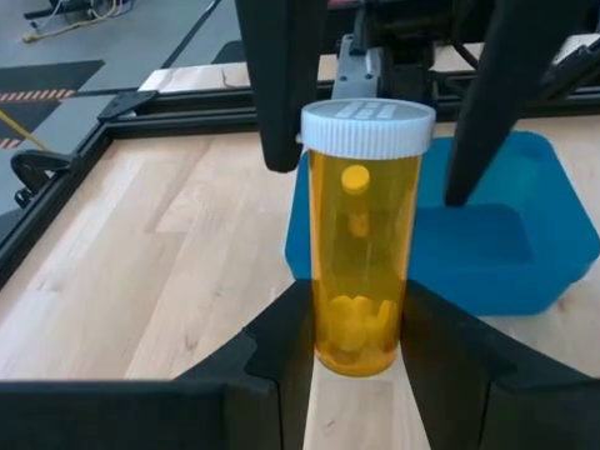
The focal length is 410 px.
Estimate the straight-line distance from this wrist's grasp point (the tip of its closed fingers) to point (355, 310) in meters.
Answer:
0.015

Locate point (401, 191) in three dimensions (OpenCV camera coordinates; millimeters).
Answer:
(21, -7, 82)

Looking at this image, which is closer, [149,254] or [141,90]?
[149,254]

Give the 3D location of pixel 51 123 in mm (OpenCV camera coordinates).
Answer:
(-1452, -598, 2440)

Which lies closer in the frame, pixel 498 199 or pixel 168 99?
pixel 498 199

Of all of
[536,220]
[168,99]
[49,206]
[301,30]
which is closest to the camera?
[301,30]

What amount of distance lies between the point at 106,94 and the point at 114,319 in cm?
263.5

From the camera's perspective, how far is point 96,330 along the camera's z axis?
0.325 metres

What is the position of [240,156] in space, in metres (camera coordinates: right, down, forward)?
(-0.064, -0.075, 0.448)

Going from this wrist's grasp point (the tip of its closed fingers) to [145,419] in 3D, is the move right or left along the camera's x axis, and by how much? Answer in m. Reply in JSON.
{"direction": "left", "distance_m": 0.030}

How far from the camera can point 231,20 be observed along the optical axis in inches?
122.22

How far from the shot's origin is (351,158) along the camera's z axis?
0.253 ft

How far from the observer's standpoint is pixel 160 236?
38.5 centimetres

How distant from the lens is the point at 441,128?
0.410 meters

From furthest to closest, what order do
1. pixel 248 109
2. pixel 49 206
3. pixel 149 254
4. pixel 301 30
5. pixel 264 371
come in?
1. pixel 248 109
2. pixel 49 206
3. pixel 149 254
4. pixel 301 30
5. pixel 264 371

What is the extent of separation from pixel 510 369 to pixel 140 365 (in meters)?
0.291

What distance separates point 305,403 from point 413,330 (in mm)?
28

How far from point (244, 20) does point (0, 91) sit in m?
3.583

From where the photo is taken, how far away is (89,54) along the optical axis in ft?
10.128

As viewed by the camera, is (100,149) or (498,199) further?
(100,149)

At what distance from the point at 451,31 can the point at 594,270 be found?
253mm

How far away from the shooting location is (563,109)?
39.4cm

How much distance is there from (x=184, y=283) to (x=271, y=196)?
0.380ft

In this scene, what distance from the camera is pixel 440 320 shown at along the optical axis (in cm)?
7.7

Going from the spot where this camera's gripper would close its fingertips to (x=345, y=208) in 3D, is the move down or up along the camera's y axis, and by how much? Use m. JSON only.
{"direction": "up", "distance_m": 0.024}

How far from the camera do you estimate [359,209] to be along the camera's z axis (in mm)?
82

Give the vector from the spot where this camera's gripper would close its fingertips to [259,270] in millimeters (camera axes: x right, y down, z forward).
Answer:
(-49, 17, 228)
